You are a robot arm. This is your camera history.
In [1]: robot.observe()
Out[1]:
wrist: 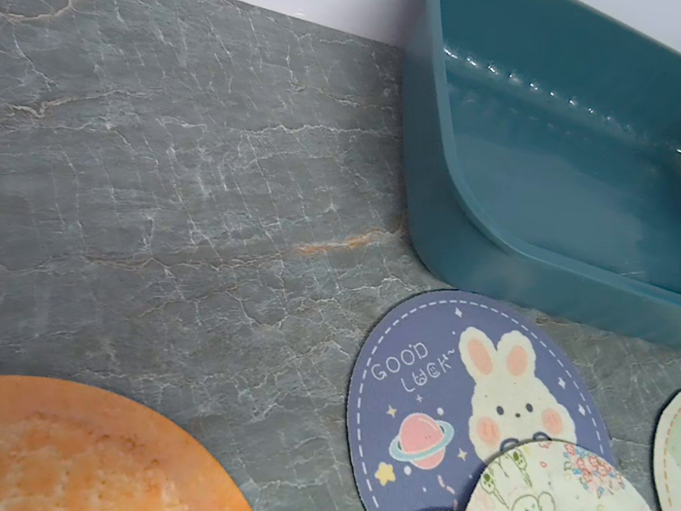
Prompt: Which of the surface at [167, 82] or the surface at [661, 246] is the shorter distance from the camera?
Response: The surface at [167, 82]

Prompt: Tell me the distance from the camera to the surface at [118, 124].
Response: 279 millimeters

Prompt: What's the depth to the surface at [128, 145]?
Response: 275 millimeters

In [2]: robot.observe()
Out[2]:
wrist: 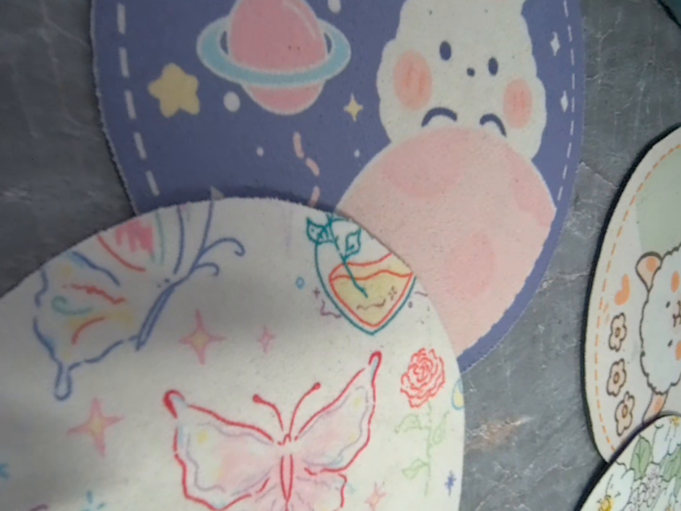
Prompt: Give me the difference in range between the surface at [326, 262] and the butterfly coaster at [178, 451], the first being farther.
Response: 22 millimeters

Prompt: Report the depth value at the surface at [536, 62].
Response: 186 millimeters

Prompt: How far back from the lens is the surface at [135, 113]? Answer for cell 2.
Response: 108 millimeters

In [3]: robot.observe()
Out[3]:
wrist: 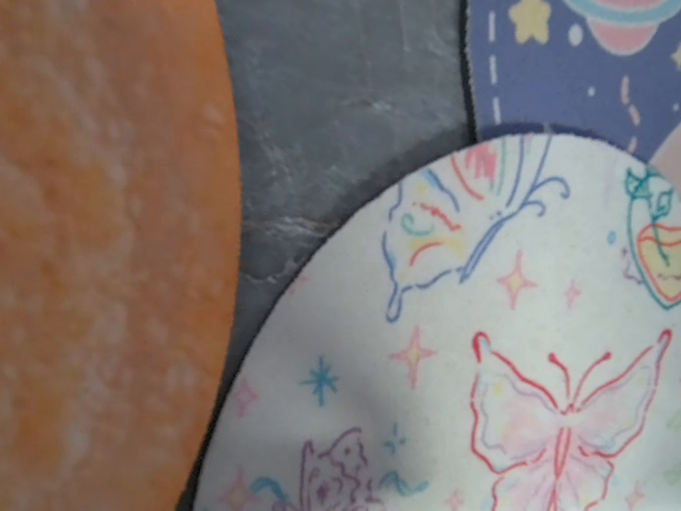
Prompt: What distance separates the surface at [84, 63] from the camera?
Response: 74 millimeters

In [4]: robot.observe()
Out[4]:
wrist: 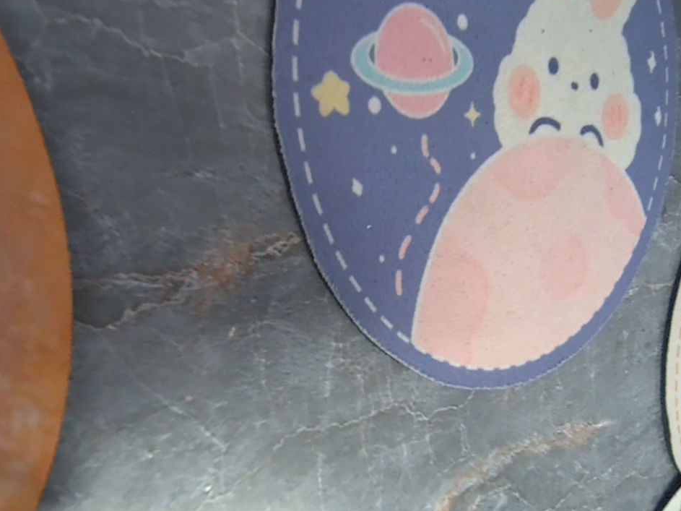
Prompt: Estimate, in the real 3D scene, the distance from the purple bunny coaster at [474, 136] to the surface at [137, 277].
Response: 108 millimeters

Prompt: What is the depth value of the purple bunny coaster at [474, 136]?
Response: 159 millimeters

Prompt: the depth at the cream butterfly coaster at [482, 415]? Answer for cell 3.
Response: 118 millimeters

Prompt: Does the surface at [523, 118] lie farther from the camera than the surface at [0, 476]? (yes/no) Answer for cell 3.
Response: Yes

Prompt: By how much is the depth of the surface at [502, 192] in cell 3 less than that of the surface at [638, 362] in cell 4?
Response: 107 millimeters

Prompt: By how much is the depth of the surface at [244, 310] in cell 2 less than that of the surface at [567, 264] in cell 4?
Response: 61 millimeters

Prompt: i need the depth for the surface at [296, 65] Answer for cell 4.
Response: 128 millimeters

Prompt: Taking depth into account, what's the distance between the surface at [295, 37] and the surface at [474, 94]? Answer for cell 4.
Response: 61 millimeters

